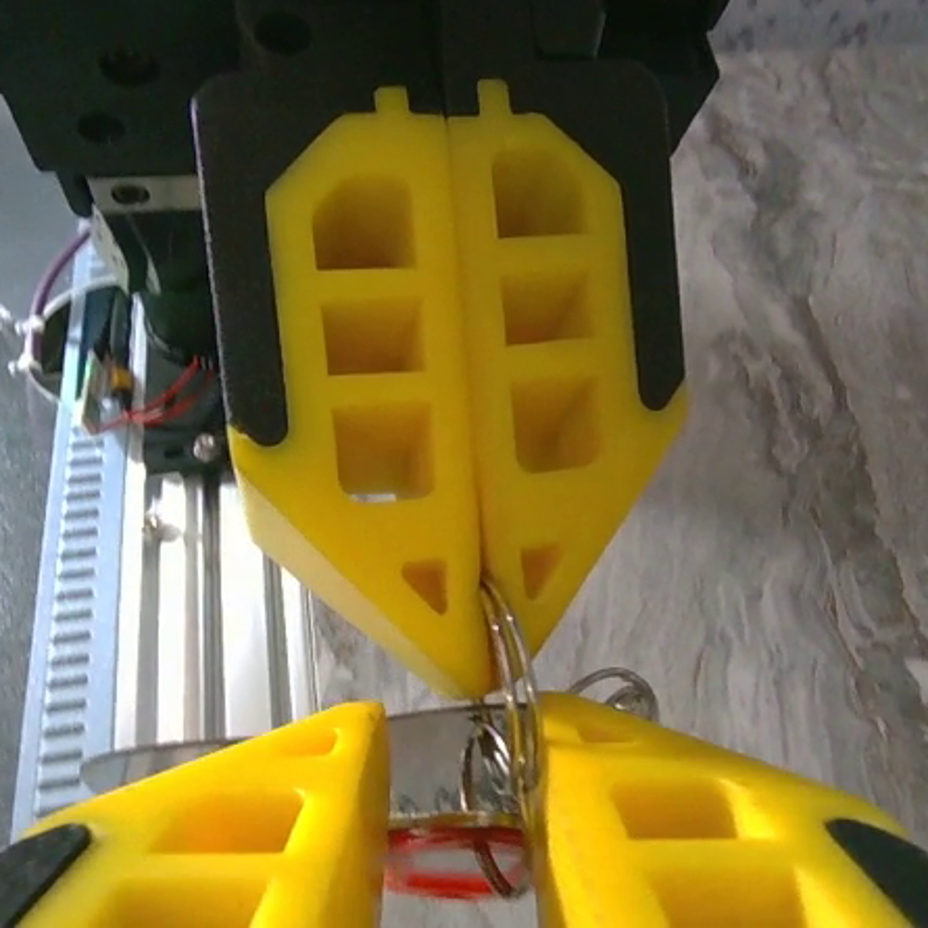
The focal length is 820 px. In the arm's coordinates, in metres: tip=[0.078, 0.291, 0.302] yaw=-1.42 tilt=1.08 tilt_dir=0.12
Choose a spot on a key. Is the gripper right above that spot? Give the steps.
Key: at (443, 856)
Where the gripper would land: (458, 736)
Gap right in the image ≈ -0.002 m
Gap up in the image ≈ -0.011 m
Image right, in the arm's axes = (cos(yaw), sin(yaw)) = (cos(-1.42), sin(-1.42)) = (0.150, -0.989)
Image up, in the arm's axes = (-sin(yaw), cos(yaw)) = (0.989, 0.150)
Move = gap right × image right + gap up × image up = -0.002 × (0.150, -0.989) + (-0.011) × (0.989, 0.150) = (-0.011, 0.000) m
Target = tip + move = (0.078, 0.291) + (-0.011, 0.000) = (0.067, 0.291) m
Distance to move = √((-0.011)² + 0.000²) = 0.011 m
Lined up (within 0.02 m)? 0.011 < 0.02, so yes
